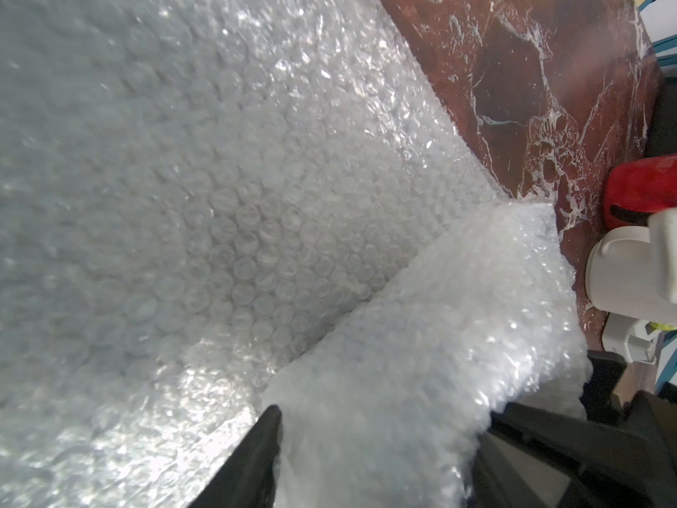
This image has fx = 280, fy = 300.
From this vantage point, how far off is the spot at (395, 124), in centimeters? Estimated at 15.5 cm.
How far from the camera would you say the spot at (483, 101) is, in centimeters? The spot at (483, 101) sits about 20.3 cm away.
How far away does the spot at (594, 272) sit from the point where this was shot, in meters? It's about 0.294 m away.
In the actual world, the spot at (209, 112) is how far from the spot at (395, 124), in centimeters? It comes to 9.3 cm.
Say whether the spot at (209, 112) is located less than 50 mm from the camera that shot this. No
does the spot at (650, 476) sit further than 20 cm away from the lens No
